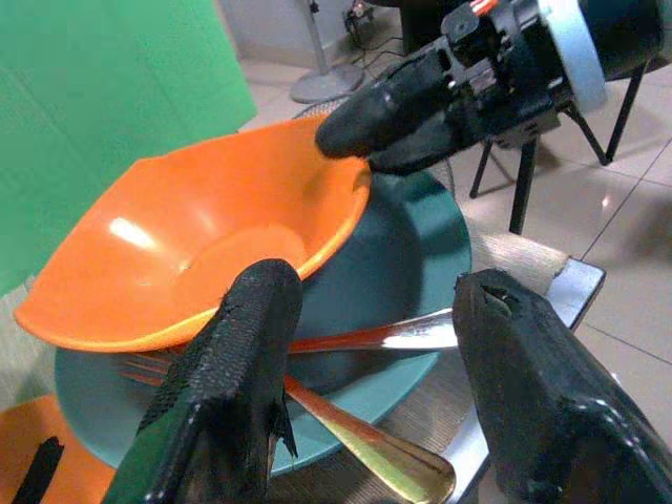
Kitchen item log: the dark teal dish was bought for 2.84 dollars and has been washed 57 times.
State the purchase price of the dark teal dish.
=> 2.84 dollars
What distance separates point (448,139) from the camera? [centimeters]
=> I'd say 18.7 cm.
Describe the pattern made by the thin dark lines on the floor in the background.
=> A grid of tile joints
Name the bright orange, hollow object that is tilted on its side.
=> A bowl
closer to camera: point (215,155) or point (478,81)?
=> It looks like point (478,81) is nearer.
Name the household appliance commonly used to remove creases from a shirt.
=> An iron
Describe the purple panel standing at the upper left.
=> The panel at the upper left is bright green, not purple.
